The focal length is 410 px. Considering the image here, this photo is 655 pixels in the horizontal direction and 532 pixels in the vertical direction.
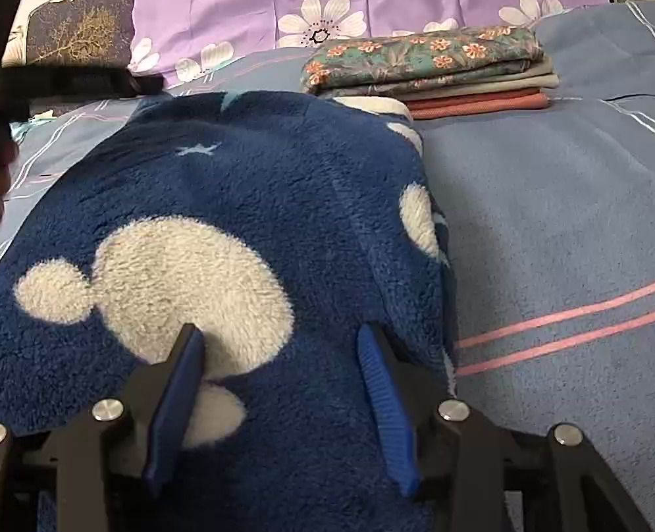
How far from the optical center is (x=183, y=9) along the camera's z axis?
95.7cm

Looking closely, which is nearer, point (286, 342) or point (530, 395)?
point (286, 342)

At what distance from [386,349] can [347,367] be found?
1.2 cm

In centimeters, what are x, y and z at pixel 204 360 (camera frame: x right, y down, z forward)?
(-3.3, 2.6, 10.5)

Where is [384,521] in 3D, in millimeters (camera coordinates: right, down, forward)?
(15, 58, 79)

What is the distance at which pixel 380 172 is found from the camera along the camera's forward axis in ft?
0.491

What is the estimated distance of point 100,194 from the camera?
14.1 centimetres

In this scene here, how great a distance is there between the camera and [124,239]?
0.402ft

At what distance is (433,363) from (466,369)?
6.1 centimetres

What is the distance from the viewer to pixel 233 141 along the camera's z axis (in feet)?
0.573

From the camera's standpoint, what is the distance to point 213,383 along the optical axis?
0.102m

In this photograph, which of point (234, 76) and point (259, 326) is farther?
point (234, 76)

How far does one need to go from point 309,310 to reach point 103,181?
10.7 cm

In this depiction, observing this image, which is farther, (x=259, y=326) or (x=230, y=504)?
(x=259, y=326)

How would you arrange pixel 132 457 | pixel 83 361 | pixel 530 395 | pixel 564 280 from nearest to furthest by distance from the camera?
pixel 132 457
pixel 83 361
pixel 530 395
pixel 564 280

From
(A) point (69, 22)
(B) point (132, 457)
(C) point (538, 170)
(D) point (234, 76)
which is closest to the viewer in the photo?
(B) point (132, 457)

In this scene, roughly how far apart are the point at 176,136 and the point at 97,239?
8.5cm

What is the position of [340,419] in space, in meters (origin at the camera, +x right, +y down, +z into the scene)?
(0.004, 0.038, 0.097)

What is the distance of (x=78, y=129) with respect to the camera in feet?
2.368

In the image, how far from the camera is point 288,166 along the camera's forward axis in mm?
153

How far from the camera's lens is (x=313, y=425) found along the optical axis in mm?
95

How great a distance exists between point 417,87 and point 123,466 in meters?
0.341

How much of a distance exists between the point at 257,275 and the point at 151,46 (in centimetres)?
120.3
